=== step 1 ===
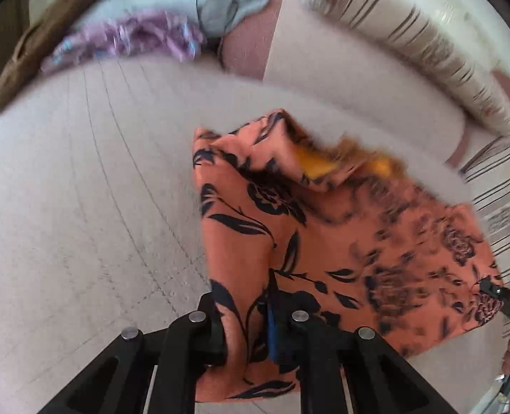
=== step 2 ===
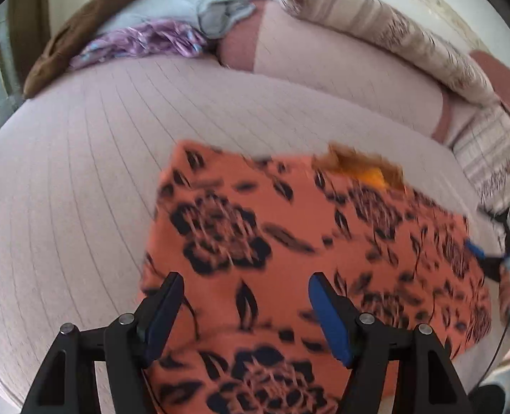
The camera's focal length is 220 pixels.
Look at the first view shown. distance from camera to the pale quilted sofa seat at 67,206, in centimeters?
15.4cm
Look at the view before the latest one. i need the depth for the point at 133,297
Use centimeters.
13.8cm
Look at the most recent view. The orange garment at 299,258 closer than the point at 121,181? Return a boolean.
true
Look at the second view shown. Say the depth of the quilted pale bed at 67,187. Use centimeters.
18.4cm
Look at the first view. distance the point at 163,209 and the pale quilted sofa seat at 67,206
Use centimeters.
10.4cm
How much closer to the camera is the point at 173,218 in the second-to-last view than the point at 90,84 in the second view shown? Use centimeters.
16.7cm
